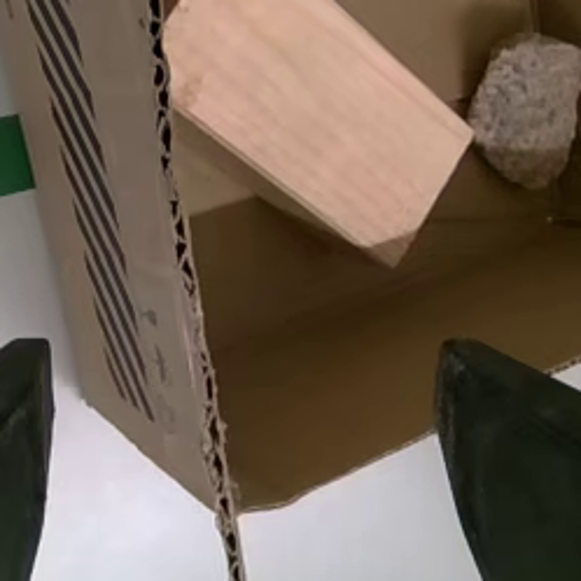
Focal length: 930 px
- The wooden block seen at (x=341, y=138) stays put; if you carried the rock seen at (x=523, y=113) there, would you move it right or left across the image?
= left
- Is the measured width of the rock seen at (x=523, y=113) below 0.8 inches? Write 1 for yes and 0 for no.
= 0
